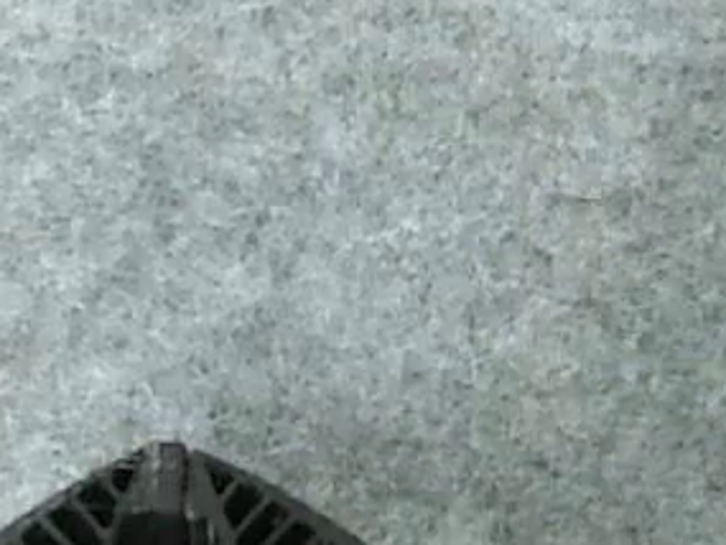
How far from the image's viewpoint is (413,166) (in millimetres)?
141

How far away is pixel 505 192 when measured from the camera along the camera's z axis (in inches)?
5.54

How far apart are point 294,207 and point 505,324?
2.8cm

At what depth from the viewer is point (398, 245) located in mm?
139

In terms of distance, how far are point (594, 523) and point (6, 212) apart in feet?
0.256

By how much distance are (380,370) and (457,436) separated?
0.012m

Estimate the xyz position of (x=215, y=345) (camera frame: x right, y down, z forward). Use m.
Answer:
(-0.017, 0.009, 0.136)

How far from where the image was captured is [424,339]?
138 mm

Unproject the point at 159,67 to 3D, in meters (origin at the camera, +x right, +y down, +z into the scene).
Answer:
(-0.025, -0.025, 0.140)

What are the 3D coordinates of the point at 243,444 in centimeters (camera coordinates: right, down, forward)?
(-1.4, 2.0, 13.5)

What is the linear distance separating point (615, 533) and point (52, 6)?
3.61 inches

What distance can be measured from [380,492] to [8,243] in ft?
0.175

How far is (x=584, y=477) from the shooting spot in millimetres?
137

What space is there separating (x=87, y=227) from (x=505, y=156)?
0.167ft

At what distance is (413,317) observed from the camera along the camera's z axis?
138 mm

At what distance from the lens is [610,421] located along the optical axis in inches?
5.44

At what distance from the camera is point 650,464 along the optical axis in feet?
0.452

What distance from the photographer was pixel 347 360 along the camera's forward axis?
137 mm
